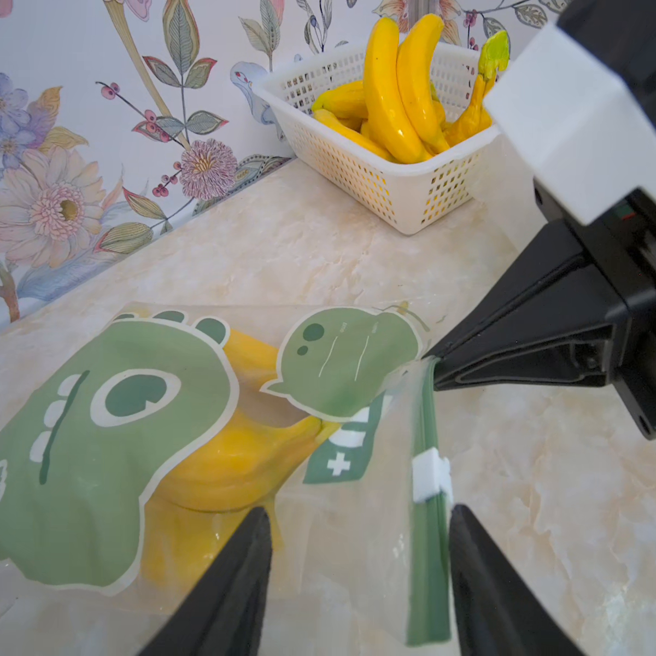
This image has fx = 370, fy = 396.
**Question:** How far forward of the tool tip is the white basket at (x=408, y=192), along the tool axis?
**Answer:** 320 mm

**Question:** The white basket left of the gripper? Answer yes or no.
**Answer:** no

**Question:** on the wrist cam picture how far up or down is the white basket from where the fingers aim
**Answer:** 27 mm up

